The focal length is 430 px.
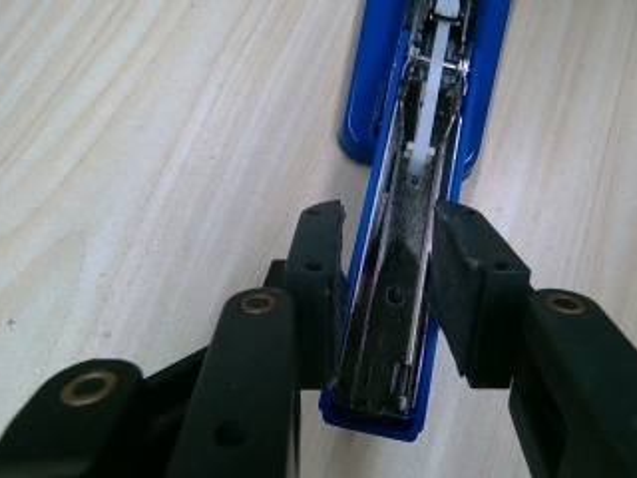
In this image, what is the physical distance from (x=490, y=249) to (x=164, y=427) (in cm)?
6.2

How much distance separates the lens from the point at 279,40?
0.543 feet

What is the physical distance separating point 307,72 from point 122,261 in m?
0.093

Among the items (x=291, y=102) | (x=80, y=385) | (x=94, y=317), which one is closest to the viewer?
(x=80, y=385)

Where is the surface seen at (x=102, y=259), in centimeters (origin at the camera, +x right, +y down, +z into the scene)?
(-6.7, 0.7, 14.1)

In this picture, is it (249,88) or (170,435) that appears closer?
(170,435)

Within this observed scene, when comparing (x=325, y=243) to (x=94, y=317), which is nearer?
(x=325, y=243)

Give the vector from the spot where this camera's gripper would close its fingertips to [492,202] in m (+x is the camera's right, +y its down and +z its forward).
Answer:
(0.042, -0.020, 0.039)

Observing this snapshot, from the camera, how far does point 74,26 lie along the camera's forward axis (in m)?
0.164

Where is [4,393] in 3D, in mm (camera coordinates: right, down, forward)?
(-89, 44, 130)

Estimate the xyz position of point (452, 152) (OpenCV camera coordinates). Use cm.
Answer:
(3.8, -2.5, 11.9)

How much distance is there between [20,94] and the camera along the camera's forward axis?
0.156 meters

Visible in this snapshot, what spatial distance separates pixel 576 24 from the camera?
17.4cm

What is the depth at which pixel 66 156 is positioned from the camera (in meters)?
0.151

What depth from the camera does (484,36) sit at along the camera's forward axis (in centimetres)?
15.6

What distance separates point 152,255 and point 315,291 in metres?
0.083

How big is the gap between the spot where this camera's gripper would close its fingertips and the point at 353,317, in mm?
23

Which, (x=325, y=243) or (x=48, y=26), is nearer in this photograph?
(x=325, y=243)

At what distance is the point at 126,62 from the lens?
0.161 m

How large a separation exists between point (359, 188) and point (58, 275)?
99mm

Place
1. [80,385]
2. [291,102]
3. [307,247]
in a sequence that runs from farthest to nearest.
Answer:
[291,102]
[307,247]
[80,385]

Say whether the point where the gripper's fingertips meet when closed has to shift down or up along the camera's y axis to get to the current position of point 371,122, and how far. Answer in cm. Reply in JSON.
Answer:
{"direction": "up", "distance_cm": 4.6}

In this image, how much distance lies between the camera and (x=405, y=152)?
0.111 metres

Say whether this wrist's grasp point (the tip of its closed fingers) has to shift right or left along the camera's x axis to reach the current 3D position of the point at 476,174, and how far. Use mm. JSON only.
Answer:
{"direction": "right", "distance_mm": 37}

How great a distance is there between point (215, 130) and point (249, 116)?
0.013 m

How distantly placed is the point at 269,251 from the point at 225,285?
0.017 meters

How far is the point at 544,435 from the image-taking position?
6.6 centimetres
